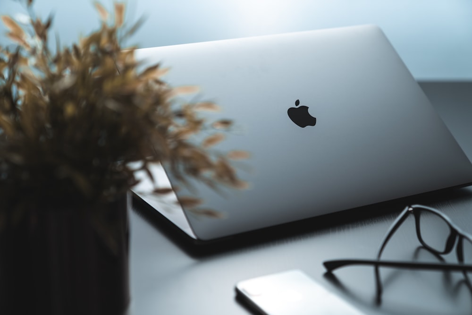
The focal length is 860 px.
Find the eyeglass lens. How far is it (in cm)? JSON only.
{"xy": [433, 231], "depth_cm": 87.9}
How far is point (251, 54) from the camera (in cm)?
94.7
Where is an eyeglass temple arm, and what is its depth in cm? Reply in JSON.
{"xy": [392, 230], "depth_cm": 81.7}
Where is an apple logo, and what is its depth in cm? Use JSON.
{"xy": [301, 115], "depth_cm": 91.8}
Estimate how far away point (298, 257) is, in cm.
81.2
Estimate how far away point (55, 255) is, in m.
0.65
